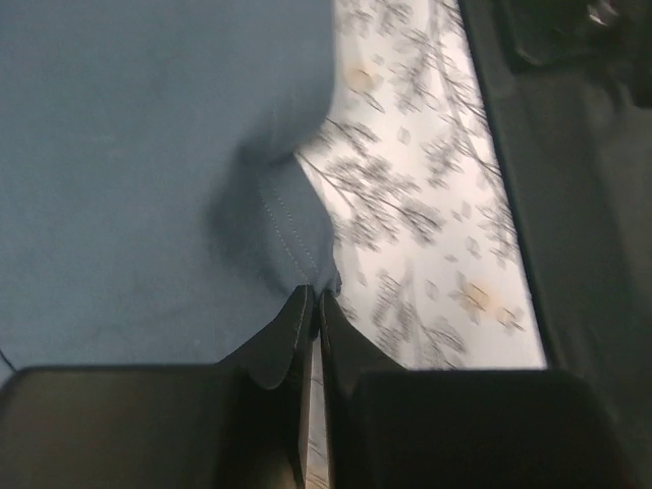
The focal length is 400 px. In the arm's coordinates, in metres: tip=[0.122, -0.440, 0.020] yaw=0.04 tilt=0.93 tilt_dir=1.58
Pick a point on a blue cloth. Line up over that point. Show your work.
Blue cloth: at (164, 218)
Going straight down, the gripper lands at: (314, 295)
Gap right in the image ≈ -0.058 m
Gap up in the image ≈ 0.030 m
Image right, in the arm's axes = (cos(yaw), sin(yaw)) = (cos(0.04), sin(0.04)) = (0.999, 0.040)
Image up, in the arm's axes = (-sin(yaw), cos(yaw)) = (-0.040, 0.999)
Move = gap right × image right + gap up × image up = -0.058 × (0.999, 0.040) + 0.030 × (-0.040, 0.999) = (-0.059, 0.028) m
Target = tip + move = (0.122, -0.440) + (-0.059, 0.028) = (0.063, -0.412) m
Length of the move = √((-0.059)² + 0.028²) = 0.065 m
Lined up before moving (within 0.02 m)? 0.065 ≥ 0.02, so no
